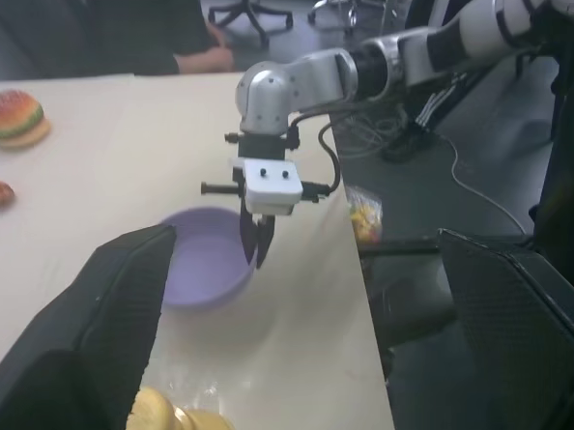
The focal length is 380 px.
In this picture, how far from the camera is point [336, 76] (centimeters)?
37.7
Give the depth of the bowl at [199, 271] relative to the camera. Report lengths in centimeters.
39.3
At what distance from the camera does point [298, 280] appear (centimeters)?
43.9
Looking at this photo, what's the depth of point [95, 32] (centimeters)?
89.6
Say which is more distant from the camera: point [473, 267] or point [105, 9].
point [105, 9]
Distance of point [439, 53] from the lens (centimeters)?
37.5
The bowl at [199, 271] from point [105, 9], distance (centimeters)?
77.0
